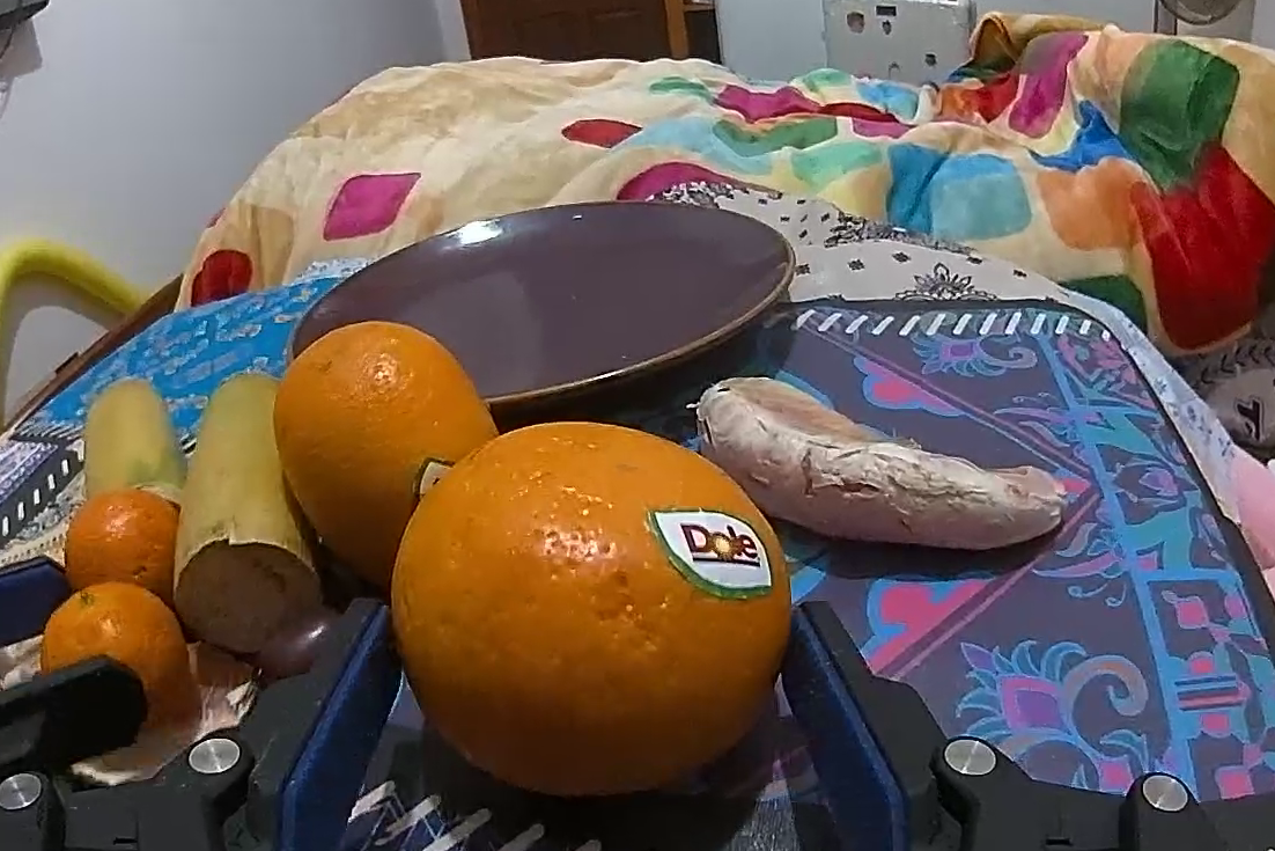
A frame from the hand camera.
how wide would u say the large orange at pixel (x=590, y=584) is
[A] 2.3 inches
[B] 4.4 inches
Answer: A
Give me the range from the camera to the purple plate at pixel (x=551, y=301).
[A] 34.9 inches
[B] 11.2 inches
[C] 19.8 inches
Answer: B
